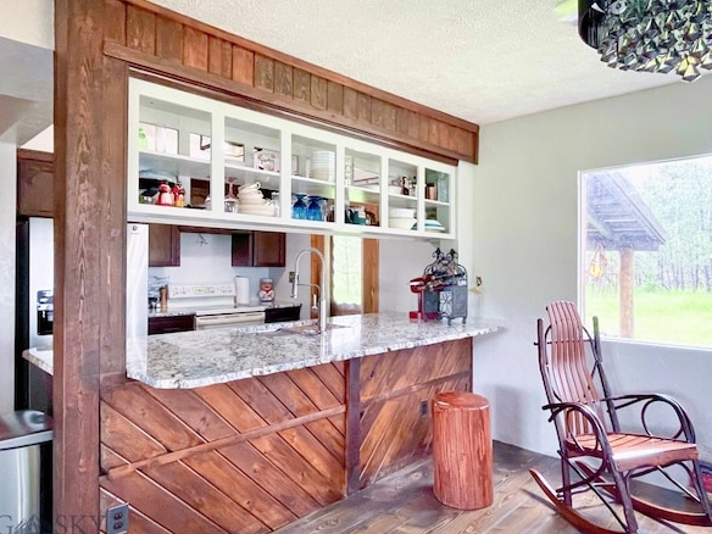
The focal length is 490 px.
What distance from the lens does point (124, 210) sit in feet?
6.66

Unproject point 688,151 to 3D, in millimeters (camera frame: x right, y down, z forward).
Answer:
(1972, -684, 2931)

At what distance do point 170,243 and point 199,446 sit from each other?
3063 mm

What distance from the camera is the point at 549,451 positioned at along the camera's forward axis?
11.4 feet

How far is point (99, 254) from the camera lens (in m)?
1.95

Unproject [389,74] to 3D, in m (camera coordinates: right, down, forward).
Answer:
(0.19, -1.10, 2.81)

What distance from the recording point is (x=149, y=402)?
208cm

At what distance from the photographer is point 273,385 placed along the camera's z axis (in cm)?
248

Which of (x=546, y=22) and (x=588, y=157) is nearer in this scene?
(x=546, y=22)

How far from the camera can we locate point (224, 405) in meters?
2.30

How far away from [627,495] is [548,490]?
2.05ft

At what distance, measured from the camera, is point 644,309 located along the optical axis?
10.4 feet

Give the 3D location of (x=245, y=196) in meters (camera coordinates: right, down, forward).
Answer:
(-0.58, -0.37, 2.57)

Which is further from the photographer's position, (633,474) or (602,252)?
(602,252)

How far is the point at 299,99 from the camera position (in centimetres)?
265

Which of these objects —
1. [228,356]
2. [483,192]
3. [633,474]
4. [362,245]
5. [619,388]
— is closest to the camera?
[228,356]

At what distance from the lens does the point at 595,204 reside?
3372 mm

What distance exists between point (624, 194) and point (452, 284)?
4.17 feet

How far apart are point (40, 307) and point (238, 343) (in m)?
1.89

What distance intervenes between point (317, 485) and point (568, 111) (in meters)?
2.93

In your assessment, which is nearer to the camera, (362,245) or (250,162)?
(250,162)

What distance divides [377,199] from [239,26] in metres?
1.46

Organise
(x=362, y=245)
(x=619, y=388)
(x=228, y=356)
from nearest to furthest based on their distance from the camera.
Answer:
1. (x=228, y=356)
2. (x=619, y=388)
3. (x=362, y=245)
